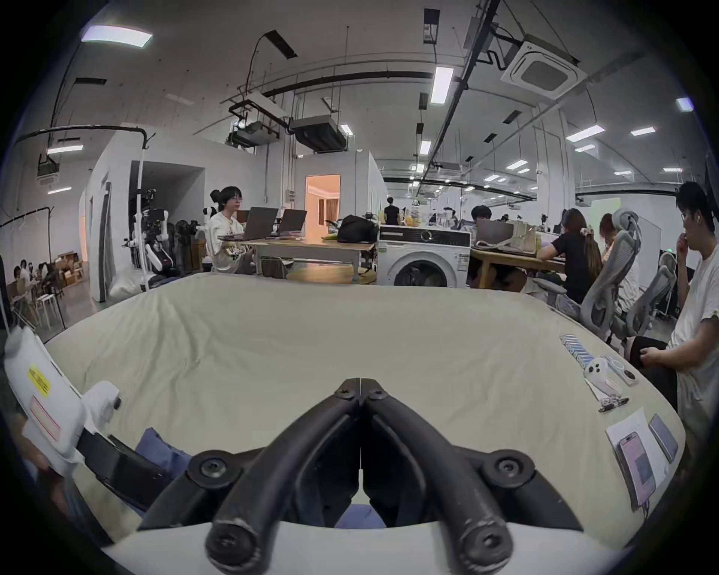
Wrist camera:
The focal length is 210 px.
Of pixel (342, 204) and pixel (273, 301), which lies nearer to the camera?
Pixel (273, 301)
Of pixel (244, 125) and pixel (255, 329), which lies nearer to the camera?
Pixel (255, 329)
Of pixel (474, 410) and pixel (236, 323), which lies nearer to the camera?
Pixel (474, 410)
What's the depth to pixel (495, 409)? Roughly is fine.
27cm
Straight-line distance, pixel (236, 323) to pixel (474, 410)? Roughly is fine.
61cm
Between pixel (342, 204) and pixel (255, 329), how far is it? Roughly is fine.
583cm
